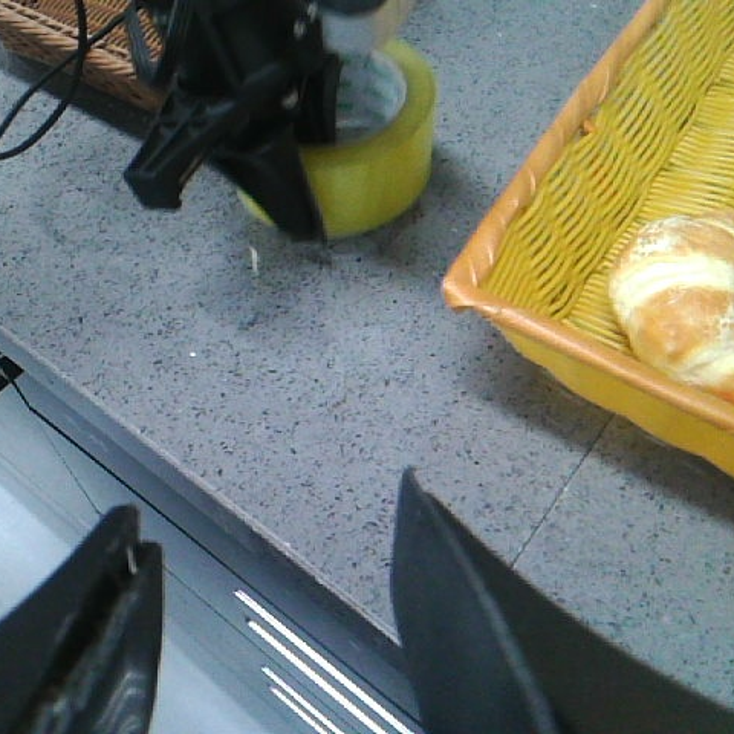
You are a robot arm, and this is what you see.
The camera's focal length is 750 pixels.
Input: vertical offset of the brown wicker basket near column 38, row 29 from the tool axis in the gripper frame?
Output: 9.0 centimeters up
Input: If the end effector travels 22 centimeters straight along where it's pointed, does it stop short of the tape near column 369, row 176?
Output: yep
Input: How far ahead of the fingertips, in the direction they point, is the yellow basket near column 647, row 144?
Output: ~32.1 centimeters
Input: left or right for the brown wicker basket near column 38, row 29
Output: left
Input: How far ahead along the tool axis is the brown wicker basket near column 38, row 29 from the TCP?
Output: ~38.5 centimeters
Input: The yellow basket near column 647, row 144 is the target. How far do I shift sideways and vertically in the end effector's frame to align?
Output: 20.3 centimeters to the right, then 3.1 centimeters up
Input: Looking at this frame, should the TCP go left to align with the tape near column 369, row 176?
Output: nope
